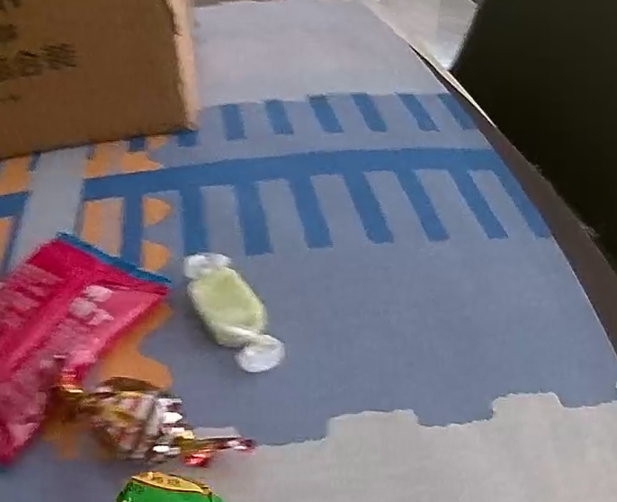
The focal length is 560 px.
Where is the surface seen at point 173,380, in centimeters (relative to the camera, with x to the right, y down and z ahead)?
(-4.0, 3.9, 16.0)

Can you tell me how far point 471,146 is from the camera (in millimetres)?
263

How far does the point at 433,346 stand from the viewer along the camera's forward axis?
0.174 meters

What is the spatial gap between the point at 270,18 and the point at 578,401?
0.330 m

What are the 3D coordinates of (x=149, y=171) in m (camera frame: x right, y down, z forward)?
(-0.068, -0.037, 0.239)

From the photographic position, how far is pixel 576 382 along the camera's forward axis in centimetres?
16.7

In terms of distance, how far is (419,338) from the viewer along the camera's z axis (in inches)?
6.94

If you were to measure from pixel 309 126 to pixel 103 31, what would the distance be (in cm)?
10.5

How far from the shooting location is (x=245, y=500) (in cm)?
13.4

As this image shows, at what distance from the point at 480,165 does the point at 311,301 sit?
119mm

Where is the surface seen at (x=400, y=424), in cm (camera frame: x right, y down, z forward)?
(2.8, 4.8, 15.3)

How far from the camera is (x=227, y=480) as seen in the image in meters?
0.138

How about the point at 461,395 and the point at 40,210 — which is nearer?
the point at 461,395

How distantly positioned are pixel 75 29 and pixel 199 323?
0.455 ft

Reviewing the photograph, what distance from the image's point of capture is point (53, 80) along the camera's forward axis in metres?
0.225

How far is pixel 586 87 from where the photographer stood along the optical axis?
56.5 cm

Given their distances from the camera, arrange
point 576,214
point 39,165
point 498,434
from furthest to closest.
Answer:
point 576,214, point 39,165, point 498,434

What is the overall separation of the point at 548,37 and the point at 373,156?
0.501 meters

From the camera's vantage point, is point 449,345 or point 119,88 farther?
point 119,88

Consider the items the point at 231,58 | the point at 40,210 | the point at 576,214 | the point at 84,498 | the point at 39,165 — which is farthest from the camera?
the point at 576,214

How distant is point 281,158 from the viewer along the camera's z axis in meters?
0.246

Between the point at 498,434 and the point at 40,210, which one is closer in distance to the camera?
the point at 498,434

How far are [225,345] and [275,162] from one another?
10.2 centimetres
